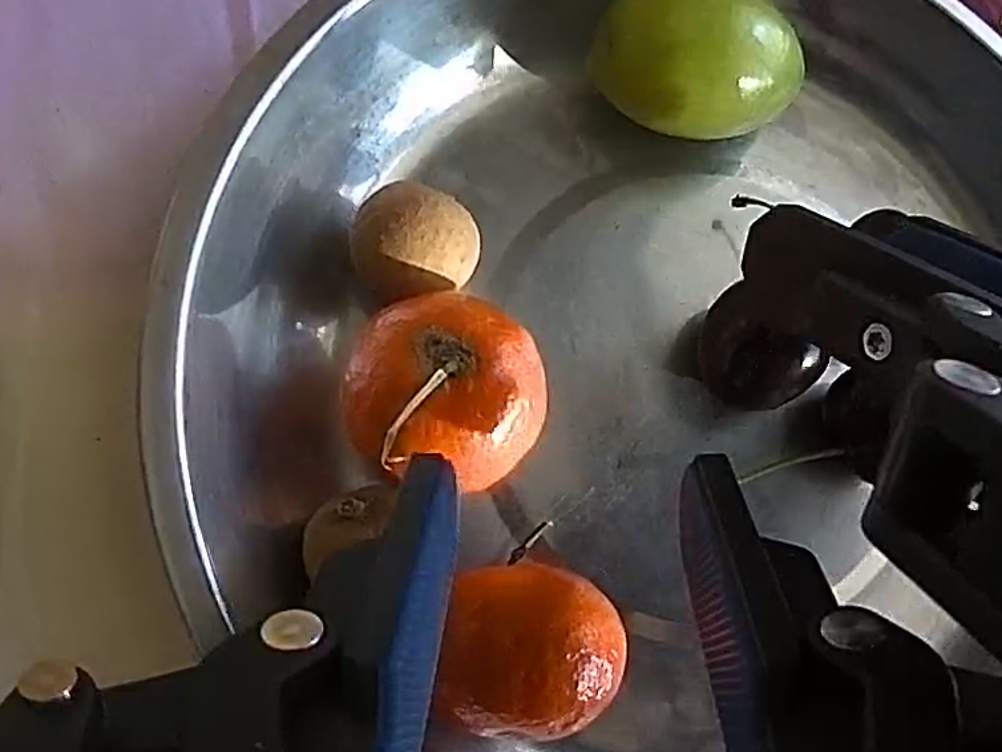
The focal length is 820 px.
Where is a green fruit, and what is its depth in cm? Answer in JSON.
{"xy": [695, 55], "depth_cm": 17.0}
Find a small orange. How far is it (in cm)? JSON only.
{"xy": [533, 643], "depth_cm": 12.3}
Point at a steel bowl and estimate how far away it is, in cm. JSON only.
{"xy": [436, 67], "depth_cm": 17.7}
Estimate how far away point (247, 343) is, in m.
0.143
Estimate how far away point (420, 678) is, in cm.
8.0
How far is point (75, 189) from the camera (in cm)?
15.7
